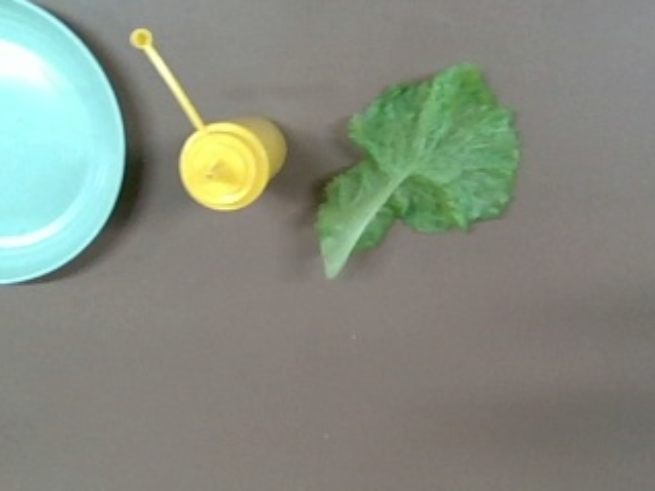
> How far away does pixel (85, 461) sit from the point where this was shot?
62.4 cm.
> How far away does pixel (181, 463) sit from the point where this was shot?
62.1 cm.
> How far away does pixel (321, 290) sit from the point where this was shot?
59.3 cm.
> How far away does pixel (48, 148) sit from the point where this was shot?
57.6 cm.
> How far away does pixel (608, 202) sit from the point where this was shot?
57.4 cm.
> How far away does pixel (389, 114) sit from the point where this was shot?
56.2 cm.
